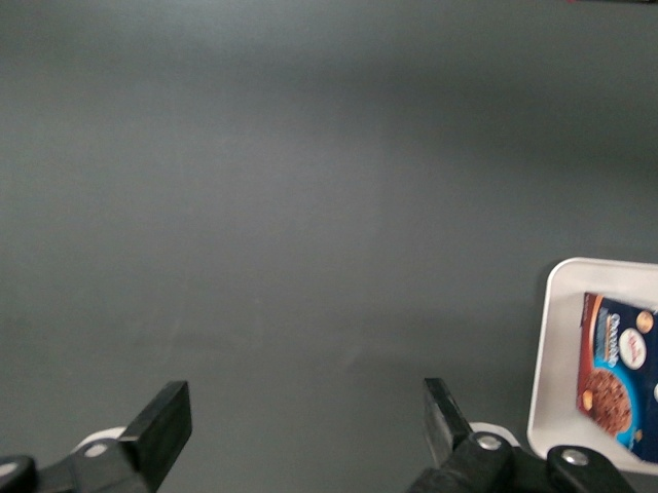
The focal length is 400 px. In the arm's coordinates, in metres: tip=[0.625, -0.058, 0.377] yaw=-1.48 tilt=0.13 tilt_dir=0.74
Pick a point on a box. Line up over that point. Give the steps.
Box: pixel (618, 372)
Spot straight below the gripper: (343, 276)
Offset right in the picture ~ 0.293 m
Offset up in the picture ~ -0.092 m
Picture right, in the arm's axes = (cos(yaw), sin(yaw)) = (cos(-1.48), sin(-1.48)) = (0.091, -0.996)
Picture up, in the arm's axes = (-sin(yaw), cos(yaw)) = (0.996, 0.091)
Move = offset right * picture right + offset up * picture up = 0.293 * (0.091, -0.996) + (-0.092) * (0.996, 0.091) = (-0.065, -0.300) m
New position = tip + move = (0.625, -0.058) + (-0.065, -0.300) = (0.560, -0.358) m
Length of the move = sqrt((-0.065)**2 + (-0.300)**2) = 0.307 m
Lined up before the move (within 0.02 m)? 0.307 >= 0.02, so no
